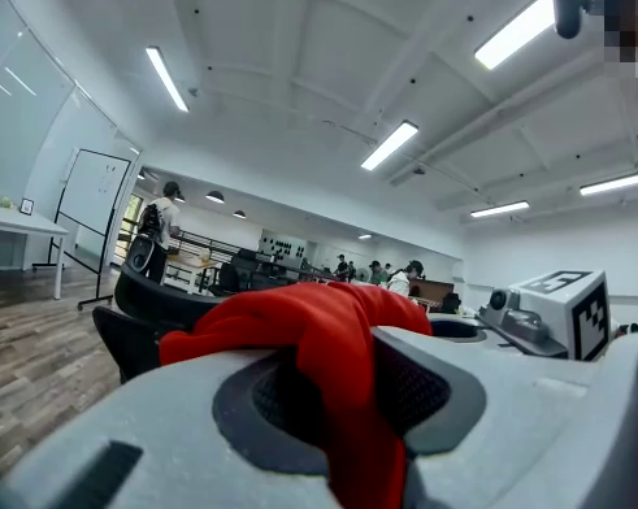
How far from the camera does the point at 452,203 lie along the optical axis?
415.9 centimetres

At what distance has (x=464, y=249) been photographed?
4887 millimetres

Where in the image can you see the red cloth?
[339,374]

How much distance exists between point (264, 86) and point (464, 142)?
3.551 meters

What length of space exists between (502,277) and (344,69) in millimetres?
5668

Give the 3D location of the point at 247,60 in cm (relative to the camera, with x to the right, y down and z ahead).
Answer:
(-125.0, -299.0, 218.8)

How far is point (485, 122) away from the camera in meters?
1.785

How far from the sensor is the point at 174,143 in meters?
3.476

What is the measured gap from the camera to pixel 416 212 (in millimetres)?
4590

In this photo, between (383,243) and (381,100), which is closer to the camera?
(381,100)

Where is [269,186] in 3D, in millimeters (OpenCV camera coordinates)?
(-1058, -1410, 3945)

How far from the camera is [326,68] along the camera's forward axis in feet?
7.020

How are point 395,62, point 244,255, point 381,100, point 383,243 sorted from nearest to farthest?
point 395,62 < point 381,100 < point 244,255 < point 383,243

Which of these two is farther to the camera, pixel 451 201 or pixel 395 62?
pixel 451 201

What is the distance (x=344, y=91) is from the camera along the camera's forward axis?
250.5cm

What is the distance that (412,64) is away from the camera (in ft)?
5.173

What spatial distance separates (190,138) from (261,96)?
1.881 m

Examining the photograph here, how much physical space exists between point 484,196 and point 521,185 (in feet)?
2.771
